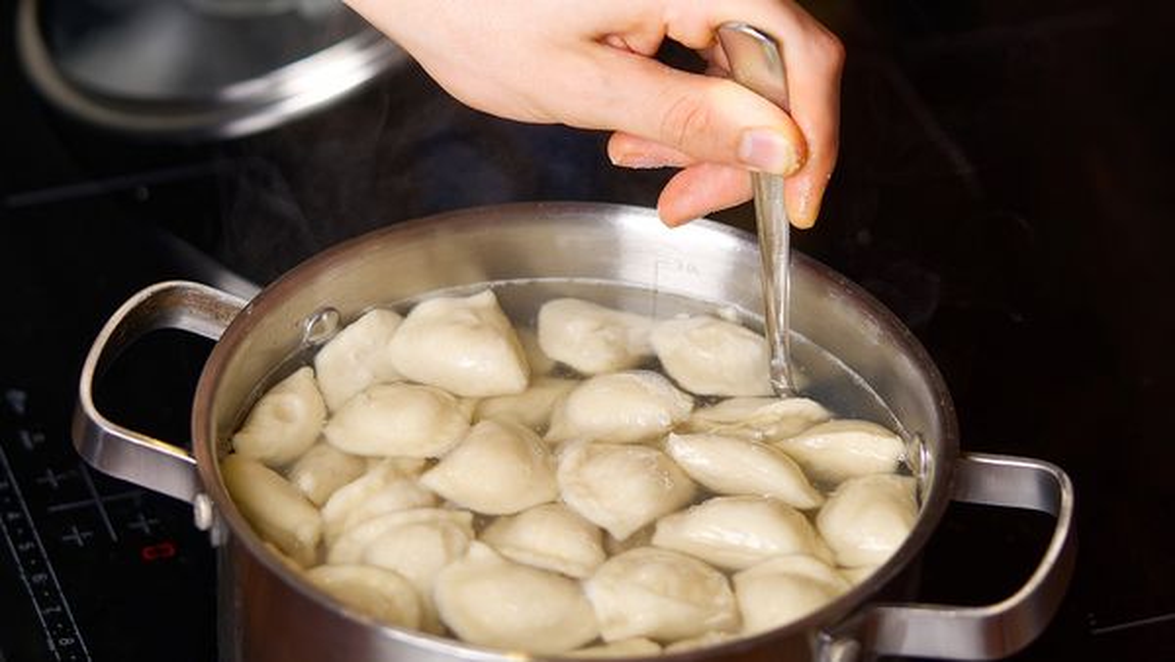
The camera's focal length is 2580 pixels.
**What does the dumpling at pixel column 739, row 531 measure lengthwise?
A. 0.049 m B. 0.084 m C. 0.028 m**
A

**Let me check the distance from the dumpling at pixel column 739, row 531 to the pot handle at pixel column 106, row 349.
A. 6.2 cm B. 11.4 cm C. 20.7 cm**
C

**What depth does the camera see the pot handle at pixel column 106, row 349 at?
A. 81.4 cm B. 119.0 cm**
A

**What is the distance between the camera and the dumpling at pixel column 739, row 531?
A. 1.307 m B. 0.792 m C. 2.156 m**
B

